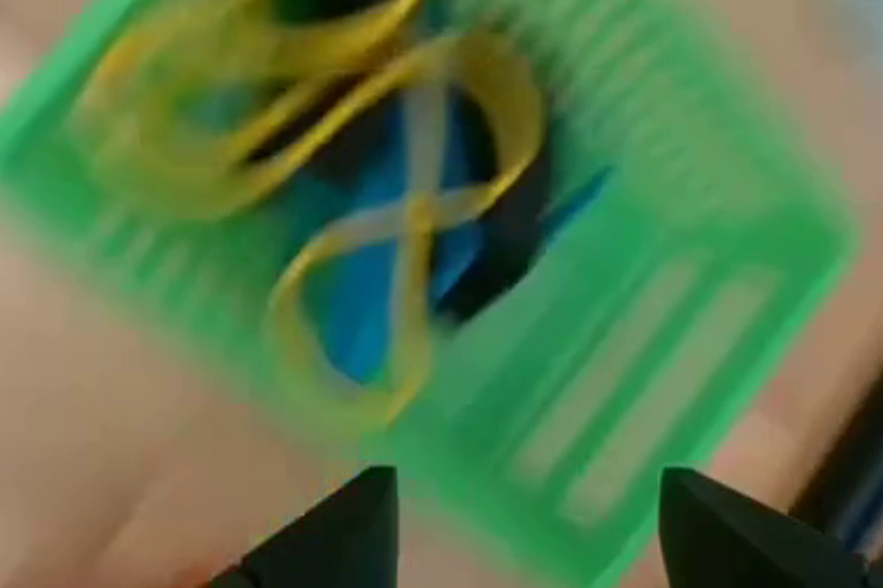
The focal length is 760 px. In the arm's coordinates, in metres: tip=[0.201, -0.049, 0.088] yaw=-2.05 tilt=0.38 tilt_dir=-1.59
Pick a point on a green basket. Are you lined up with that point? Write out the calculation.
Green basket: pixel (598, 377)
Spot straight below the gripper: (377, 372)
Error right in the image ≈ 0.060 m
Error up in the image ≈ -0.003 m
Image right, in the arm's axes = (cos(yaw), sin(yaw)) = (cos(-2.05), sin(-2.05)) = (-0.461, -0.887)
Image up, in the arm's axes = (-sin(yaw), cos(yaw)) = (0.887, -0.461)
Move = error right × image right + error up × image up = 0.060 × (-0.461, -0.887) + (-0.003) × (0.887, -0.461) = (-0.030, -0.052) m
Goal = tip + move = (0.201, -0.049) + (-0.030, -0.052) = (0.171, -0.101) m
Distance to move = √((-0.030)² + (-0.052)²) = 0.060 m
Lined up (within 0.02 m)? 0.060 ≥ 0.02, so no
